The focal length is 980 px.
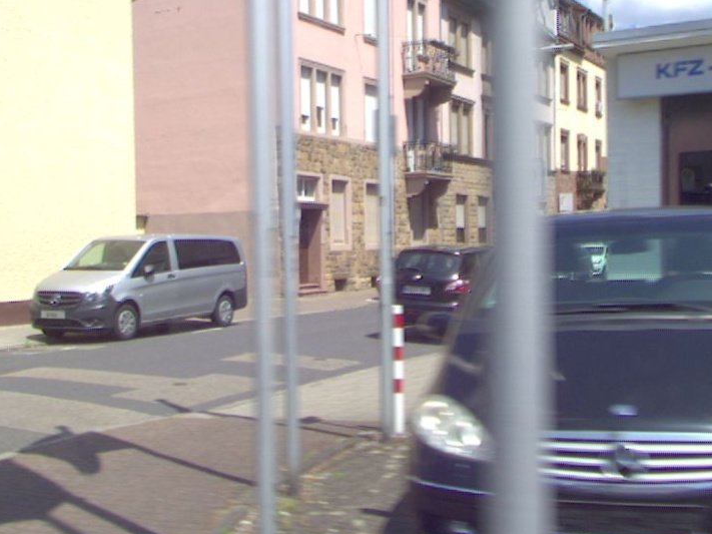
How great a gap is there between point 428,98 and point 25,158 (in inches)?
803

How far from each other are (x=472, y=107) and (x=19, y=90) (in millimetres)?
25056

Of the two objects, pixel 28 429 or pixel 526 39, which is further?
pixel 28 429

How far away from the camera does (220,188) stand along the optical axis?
99.4ft

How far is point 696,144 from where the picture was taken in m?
14.0

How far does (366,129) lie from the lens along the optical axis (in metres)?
33.8

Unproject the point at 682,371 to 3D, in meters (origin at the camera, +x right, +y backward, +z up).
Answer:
(1.24, -3.85, -0.38)

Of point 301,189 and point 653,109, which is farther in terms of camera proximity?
point 653,109

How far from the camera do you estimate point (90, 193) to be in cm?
2189

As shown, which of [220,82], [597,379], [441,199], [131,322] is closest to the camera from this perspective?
[597,379]

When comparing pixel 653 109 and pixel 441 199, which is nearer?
pixel 653 109

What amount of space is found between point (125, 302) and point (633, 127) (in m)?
9.19

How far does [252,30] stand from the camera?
12.9ft

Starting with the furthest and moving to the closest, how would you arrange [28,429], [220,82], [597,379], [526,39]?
1. [220,82]
2. [28,429]
3. [597,379]
4. [526,39]

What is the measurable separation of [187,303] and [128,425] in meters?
10.4

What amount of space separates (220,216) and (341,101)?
5588mm

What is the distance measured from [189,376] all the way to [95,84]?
11.6m

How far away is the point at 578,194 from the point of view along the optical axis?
235cm

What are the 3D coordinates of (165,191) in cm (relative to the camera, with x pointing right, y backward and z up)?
(-616, -3134, 233)

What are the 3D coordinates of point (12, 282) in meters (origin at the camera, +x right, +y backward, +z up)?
(-7.10, -19.82, -0.30)

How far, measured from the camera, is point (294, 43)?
5.70 m

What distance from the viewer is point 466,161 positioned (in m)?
41.3

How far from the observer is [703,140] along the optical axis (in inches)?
550
